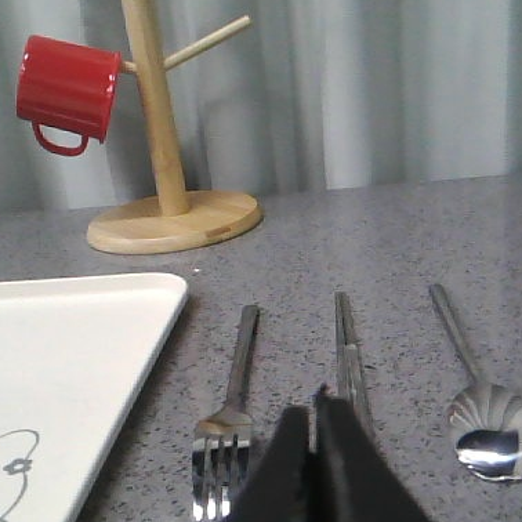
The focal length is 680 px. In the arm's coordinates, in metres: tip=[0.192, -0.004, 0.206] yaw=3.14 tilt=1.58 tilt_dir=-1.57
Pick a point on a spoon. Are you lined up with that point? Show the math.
Spoon: at (497, 434)
Spot straight below the gripper: below the image
Offset right in the image ≈ 0.063 m
Offset up in the image ≈ 0.133 m
Image right, in the arm's axes = (cos(yaw), sin(yaw)) = (cos(3.14), sin(3.14)) = (-1.000, 0.002)
Image up, in the arm's axes = (-sin(yaw), cos(yaw)) = (-0.002, -1.000)
Move = offset right × image right + offset up × image up = 0.063 × (-1.000, 0.002) + 0.133 × (-0.002, -1.000) = (-0.063, -0.133) m
New position = tip + move = (0.192, -0.004) + (-0.063, -0.133) = (0.129, -0.137) m
Length of the move = √((-0.063)² + (-0.133)²) = 0.147 m
Lined up (within 0.02 m)? 0.147 ≥ 0.02, so no
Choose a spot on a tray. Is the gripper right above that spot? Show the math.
Tray: at (3, 385)
Spot straight below the gripper: below the image
Offset right in the image ≈ -0.171 m
Offset up in the image ≈ 0.212 m
Image right, in the arm's axes = (cos(yaw), sin(yaw)) = (cos(3.14), sin(3.14)) = (-1.000, 0.002)
Image up, in the arm's axes = (-sin(yaw), cos(yaw)) = (-0.002, -1.000)
Move = offset right × image right + offset up × image up = -0.171 × (-1.000, 0.002) + 0.212 × (-0.002, -1.000) = (0.171, -0.212) m
New position = tip + move = (0.192, -0.004) + (0.171, -0.212) = (0.363, -0.216) m
Length of the move = √(0.171² + (-0.212)²) = 0.272 m
Lined up (within 0.02 m)? 0.272 ≥ 0.02, so no
